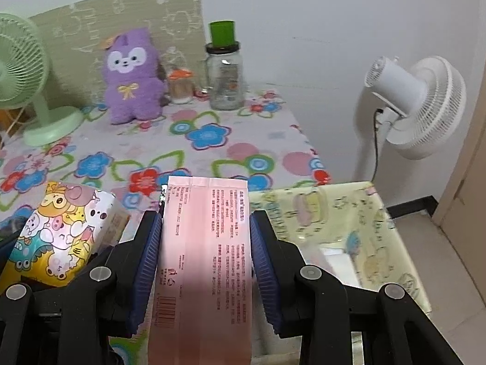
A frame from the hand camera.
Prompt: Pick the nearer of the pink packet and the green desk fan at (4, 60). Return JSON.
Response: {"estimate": "pink packet"}

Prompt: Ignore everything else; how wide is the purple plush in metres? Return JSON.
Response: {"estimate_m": 0.121}

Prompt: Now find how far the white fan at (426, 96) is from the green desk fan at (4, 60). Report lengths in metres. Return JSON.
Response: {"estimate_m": 0.953}

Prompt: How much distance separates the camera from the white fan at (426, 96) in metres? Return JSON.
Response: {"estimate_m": 0.542}

